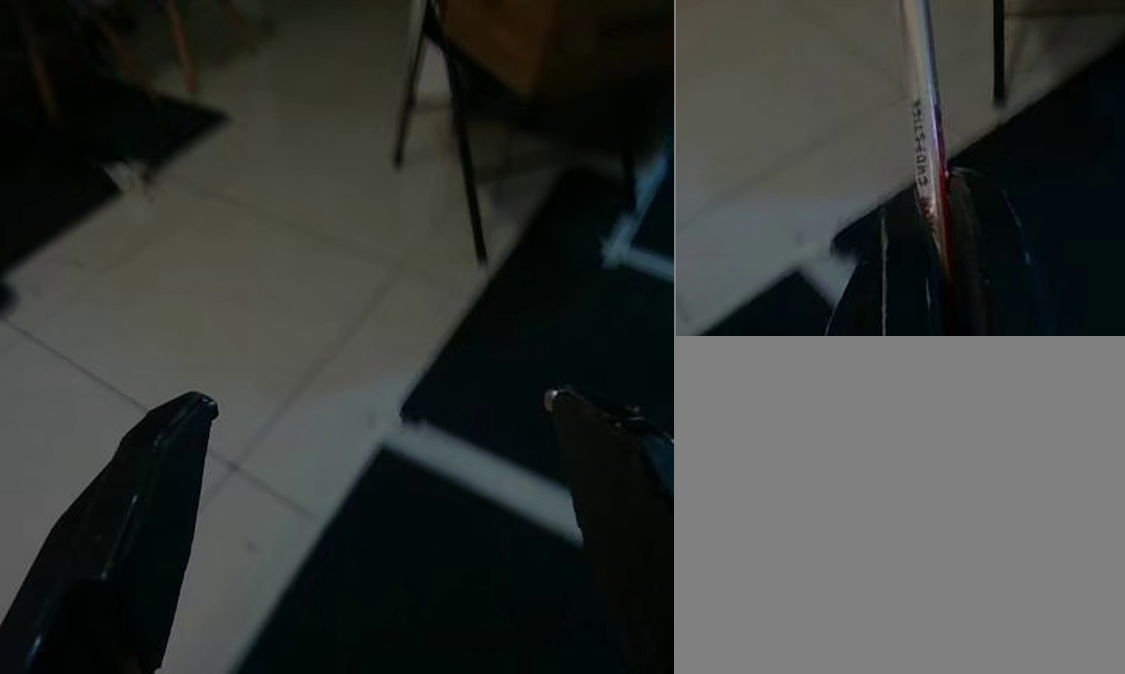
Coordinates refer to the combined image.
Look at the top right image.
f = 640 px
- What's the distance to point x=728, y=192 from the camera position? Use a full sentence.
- By my estimate, point x=728, y=192 is 1050 mm from the camera.
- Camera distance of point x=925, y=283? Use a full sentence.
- From the lens, point x=925, y=283 is about 78 mm away.
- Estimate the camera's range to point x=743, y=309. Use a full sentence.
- Point x=743, y=309 lies at roughly 917 mm from the camera.
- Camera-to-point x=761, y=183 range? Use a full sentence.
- Point x=761, y=183 appears at a camera distance of 1063 mm.
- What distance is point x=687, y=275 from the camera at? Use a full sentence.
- From the lens, point x=687, y=275 is about 955 mm away.
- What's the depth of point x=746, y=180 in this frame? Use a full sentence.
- Along the camera's viewing axis, point x=746, y=180 is 1067 mm out.
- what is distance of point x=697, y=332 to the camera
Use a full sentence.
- Relative to the camera, point x=697, y=332 sits at a depth of 901 mm.
